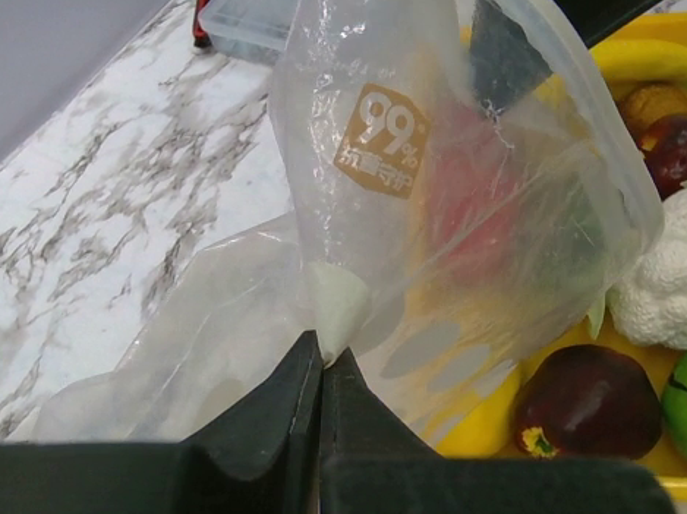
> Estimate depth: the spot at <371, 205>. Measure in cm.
13.6 cm
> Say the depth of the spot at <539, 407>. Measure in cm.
31.4 cm
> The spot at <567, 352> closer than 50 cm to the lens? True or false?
true
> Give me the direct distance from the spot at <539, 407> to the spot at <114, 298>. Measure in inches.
13.7 in
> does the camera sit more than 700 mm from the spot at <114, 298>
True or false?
false
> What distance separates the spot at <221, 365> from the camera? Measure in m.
0.431 m
